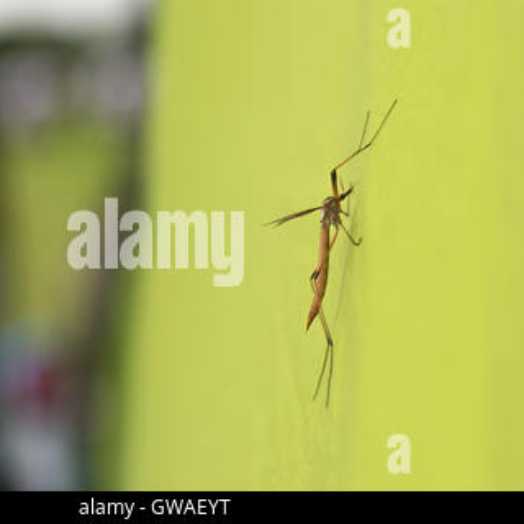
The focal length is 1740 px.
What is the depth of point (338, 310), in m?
0.266
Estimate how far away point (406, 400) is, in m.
0.254
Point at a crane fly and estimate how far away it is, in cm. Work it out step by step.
Location: (328, 244)
Opposite edges: (315, 398), (367, 113)
Size in pixels = √((367 - 315)² + (398 - 113)²) = 290 px
Actual size ≈ 4.4 cm
Depth = focal length · actual size / size in pixels = 1740 · 4.4 / 290 = 26.4 cm
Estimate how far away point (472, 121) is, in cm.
24.4
